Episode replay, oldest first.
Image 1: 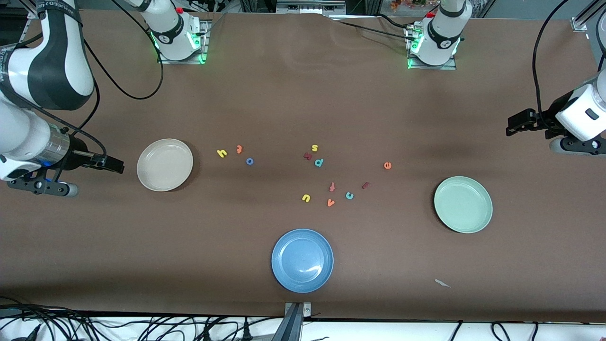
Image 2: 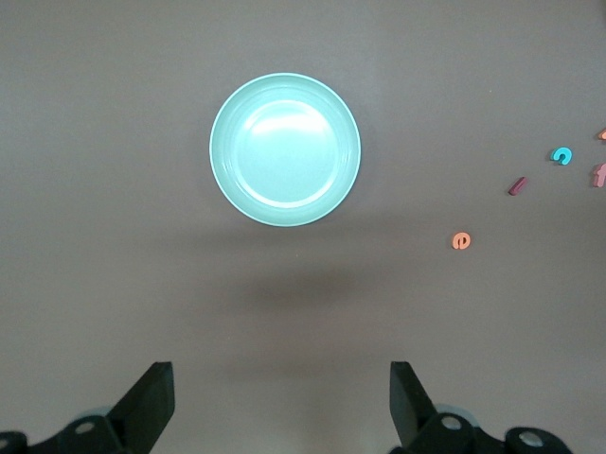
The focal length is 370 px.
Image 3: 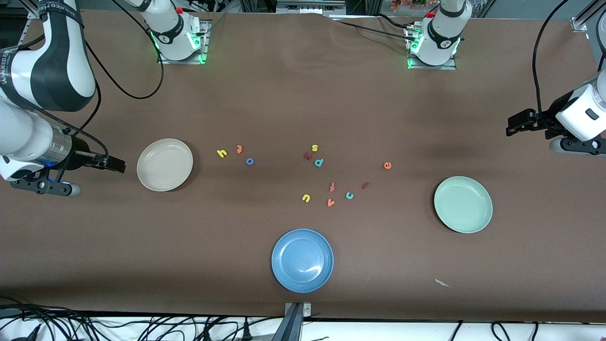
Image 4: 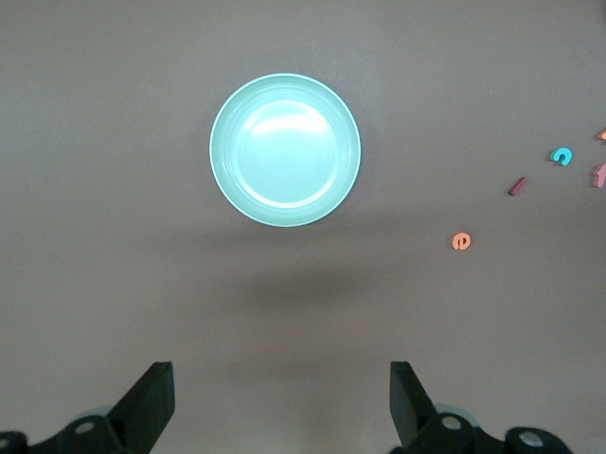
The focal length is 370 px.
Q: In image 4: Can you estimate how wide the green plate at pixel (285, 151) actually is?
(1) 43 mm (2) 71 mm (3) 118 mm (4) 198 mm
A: 4
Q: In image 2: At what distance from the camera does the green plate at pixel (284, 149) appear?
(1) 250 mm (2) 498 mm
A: 2
